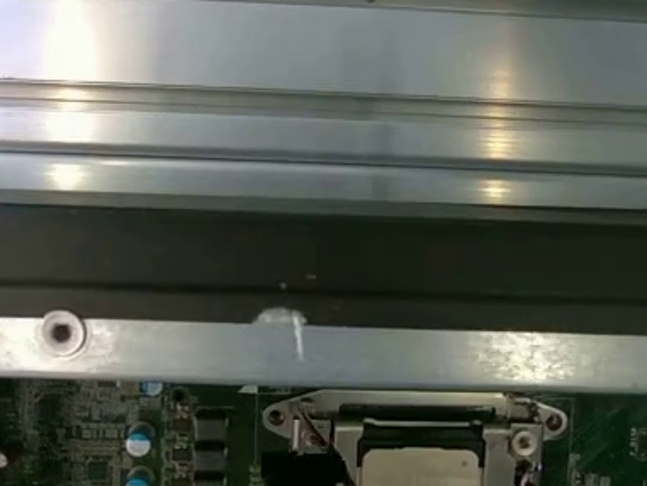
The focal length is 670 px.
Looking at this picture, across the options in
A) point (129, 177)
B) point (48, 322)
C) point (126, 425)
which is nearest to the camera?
point (48, 322)

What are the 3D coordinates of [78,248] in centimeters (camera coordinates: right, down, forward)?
(-2.5, 0.1, 6.8)

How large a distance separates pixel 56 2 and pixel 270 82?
82mm

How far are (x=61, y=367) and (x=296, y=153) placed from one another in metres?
0.190

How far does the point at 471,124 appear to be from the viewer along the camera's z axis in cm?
26.0

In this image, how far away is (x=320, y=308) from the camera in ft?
0.237

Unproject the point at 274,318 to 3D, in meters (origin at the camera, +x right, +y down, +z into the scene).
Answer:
(-0.005, 0.008, 0.072)

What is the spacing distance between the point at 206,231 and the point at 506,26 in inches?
8.58

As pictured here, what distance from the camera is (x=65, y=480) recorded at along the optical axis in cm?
22.1

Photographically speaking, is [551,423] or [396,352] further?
[551,423]

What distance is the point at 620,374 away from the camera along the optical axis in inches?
3.06

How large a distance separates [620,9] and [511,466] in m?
0.172

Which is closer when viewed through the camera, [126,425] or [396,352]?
[396,352]

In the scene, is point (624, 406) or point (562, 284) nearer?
point (562, 284)

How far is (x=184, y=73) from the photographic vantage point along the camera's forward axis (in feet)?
0.789

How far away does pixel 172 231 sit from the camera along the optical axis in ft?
0.226

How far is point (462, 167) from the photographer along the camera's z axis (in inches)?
10.28

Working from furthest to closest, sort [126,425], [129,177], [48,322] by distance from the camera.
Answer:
[129,177], [126,425], [48,322]

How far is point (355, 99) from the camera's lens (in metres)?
0.253

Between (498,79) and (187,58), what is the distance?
117 millimetres

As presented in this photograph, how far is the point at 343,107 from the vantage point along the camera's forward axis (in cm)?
25.3

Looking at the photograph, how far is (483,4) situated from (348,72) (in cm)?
5.6

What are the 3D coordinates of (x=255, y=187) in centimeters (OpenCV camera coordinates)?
(-2.6, -2.1, 25.1)
